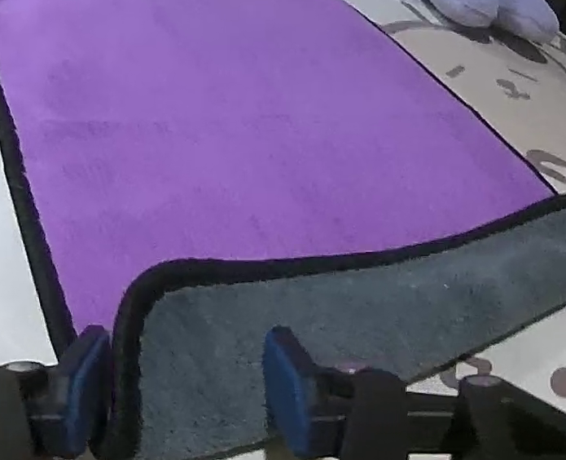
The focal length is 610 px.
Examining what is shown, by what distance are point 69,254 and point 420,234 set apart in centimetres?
15.3

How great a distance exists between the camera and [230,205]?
0.775 feet

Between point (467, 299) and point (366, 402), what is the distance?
0.14 meters

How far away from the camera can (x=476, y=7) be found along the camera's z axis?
1.673ft

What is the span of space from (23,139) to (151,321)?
10.9 cm

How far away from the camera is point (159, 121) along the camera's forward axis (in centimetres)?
26.2

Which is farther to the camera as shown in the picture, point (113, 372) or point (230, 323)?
point (230, 323)

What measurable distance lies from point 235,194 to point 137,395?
115mm

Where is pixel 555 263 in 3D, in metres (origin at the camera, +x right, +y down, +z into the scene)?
(0.130, 0.017, 0.269)

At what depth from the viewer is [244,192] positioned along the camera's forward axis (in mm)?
245

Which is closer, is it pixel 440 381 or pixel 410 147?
pixel 440 381

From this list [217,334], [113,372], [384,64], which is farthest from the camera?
[384,64]

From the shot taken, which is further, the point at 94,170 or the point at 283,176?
the point at 283,176

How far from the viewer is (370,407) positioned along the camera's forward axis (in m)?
0.09

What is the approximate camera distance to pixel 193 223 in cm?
22.1

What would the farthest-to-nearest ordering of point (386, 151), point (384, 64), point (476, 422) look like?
point (384, 64) → point (386, 151) → point (476, 422)

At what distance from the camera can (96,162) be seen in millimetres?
227

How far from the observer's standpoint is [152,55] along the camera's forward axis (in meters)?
0.30

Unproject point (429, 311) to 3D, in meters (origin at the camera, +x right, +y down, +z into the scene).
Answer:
(0.053, 0.029, 0.214)

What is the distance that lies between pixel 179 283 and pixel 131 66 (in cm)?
15.9

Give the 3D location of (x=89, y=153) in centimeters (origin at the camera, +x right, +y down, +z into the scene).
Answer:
(-7.6, -3.0, 22.9)

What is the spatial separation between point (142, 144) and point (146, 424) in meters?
0.13

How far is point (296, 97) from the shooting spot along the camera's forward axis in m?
0.32
